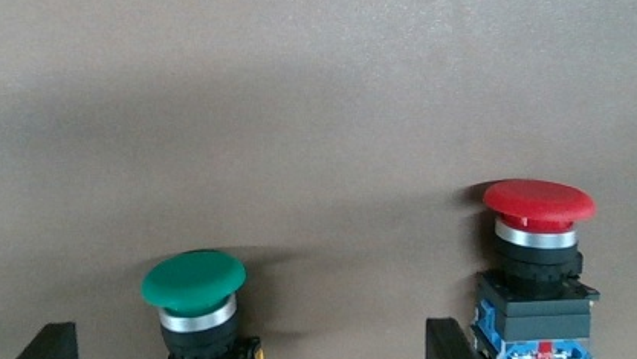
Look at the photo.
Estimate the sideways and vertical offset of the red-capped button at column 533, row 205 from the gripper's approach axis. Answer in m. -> It's 0.097 m to the right and 0.022 m up.
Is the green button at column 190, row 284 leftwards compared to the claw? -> Yes.
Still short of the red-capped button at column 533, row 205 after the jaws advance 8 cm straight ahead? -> No.
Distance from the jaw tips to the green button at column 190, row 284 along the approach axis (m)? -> Looks like 0.050 m.
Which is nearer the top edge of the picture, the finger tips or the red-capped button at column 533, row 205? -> The red-capped button at column 533, row 205 is closer to the top edge than the finger tips.
